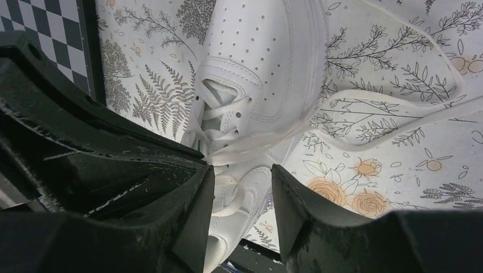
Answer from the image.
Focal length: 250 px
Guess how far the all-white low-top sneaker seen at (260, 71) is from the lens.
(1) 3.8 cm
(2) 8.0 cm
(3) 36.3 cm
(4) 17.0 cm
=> 4
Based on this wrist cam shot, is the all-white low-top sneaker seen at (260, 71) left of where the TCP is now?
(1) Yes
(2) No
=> 2
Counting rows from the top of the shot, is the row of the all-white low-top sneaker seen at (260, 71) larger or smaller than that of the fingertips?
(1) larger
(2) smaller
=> 2
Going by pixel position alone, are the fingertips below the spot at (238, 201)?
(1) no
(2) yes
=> 1
